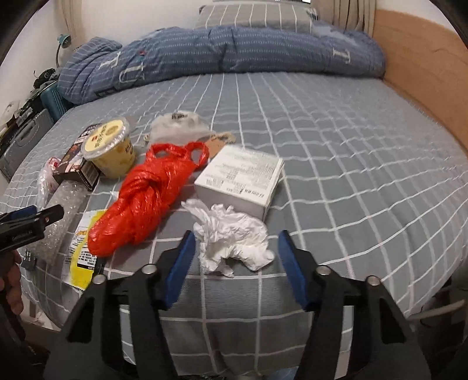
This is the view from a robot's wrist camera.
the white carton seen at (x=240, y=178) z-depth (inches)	6.6
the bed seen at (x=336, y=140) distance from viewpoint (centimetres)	27.6
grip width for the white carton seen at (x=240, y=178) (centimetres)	7.3
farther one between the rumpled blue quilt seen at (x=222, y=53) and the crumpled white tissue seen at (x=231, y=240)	rumpled blue quilt
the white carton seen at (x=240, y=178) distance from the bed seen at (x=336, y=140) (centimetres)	21.7
